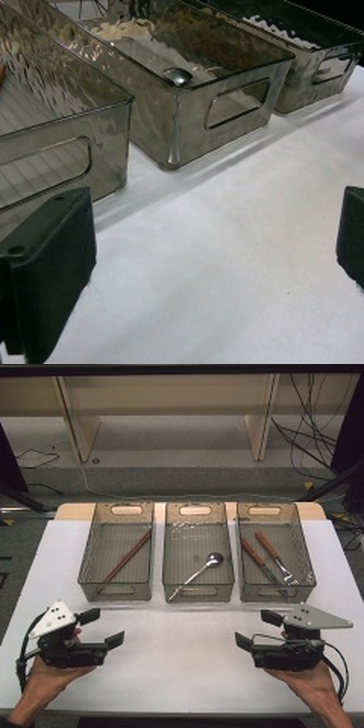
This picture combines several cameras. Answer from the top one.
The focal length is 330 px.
### What's the depth of the surface at <41, 331> in this frame? Give it in cm. Answer in JSON.
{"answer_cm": 6.9}

### Tell me the distance between the camera and the surface at <17, 286>. Give it in cm. Answer in JSON.
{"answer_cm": 6.4}

### the depth at the surface at <174, 60>? Give it in cm. Answer in JSON.
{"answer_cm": 43.7}

### How far is the surface at <200, 324> from where the picture was taken? Give it in cm. Answer in JSON.
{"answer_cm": 18.3}

### depth of the surface at <85, 237>
Give it in cm. Answer in JSON.
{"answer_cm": 9.3}

### Could you estimate how far the surface at <125, 82> is from the camera? Give it in cm. Answer in JSON.
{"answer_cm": 26.2}

